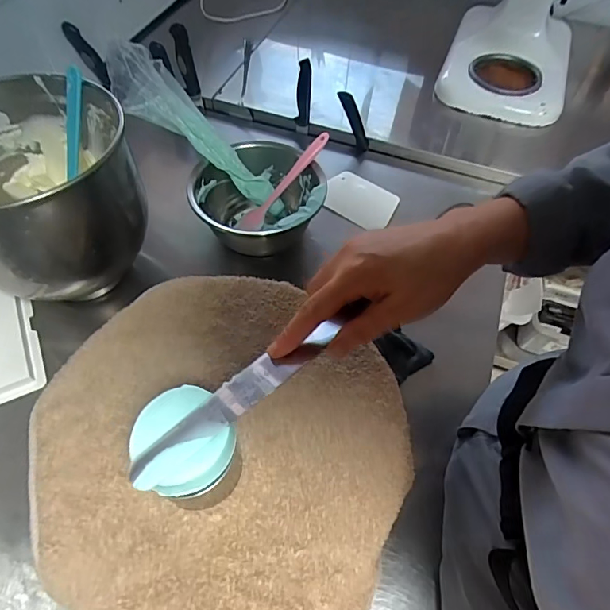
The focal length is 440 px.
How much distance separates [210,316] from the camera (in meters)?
0.417

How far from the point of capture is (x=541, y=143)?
1120mm

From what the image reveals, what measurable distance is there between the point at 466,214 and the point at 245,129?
61.5 cm

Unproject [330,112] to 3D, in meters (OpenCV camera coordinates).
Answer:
(0.050, -0.384, 0.885)

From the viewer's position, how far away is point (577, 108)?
1.080 meters

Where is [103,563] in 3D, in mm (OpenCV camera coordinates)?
(-138, 177, 303)

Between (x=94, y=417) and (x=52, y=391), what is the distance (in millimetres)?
46

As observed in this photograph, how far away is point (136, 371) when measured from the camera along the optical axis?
38.5 centimetres

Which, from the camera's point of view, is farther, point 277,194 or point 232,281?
point 277,194

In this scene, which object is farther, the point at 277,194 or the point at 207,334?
the point at 277,194

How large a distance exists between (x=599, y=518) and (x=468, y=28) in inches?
40.10

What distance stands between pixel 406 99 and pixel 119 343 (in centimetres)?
121.0

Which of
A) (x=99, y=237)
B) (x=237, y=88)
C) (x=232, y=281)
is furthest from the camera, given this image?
(x=237, y=88)

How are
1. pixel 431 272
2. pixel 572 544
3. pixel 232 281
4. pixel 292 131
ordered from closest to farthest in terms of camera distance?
pixel 572 544, pixel 431 272, pixel 232 281, pixel 292 131

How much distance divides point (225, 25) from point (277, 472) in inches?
35.79

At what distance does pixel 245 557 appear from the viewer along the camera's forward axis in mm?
309

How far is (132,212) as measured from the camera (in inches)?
20.93

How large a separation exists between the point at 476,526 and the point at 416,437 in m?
0.384

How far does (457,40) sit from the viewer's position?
88.7 cm

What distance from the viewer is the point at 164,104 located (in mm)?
579

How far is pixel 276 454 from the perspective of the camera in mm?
351

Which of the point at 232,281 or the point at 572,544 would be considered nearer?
the point at 572,544

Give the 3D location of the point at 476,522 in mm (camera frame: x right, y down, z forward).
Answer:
(135, 171, 350)
